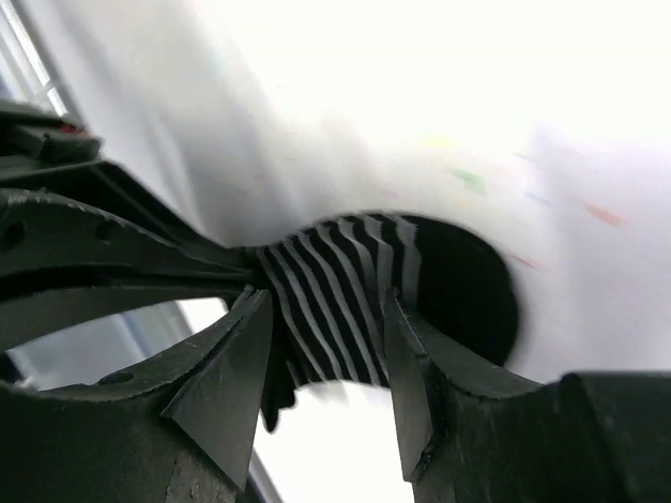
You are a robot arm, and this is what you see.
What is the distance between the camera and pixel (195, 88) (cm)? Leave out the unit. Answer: 18.8
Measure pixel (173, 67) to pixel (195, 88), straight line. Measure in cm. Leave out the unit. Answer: 1.5
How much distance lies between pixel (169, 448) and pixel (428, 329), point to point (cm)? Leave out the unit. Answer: 6.5
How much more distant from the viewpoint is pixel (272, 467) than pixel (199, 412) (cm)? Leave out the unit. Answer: 22.8
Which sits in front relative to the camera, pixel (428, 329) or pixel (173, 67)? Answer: pixel (428, 329)
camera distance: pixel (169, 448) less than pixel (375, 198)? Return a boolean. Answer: True
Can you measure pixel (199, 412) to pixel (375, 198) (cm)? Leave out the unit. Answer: 10.0
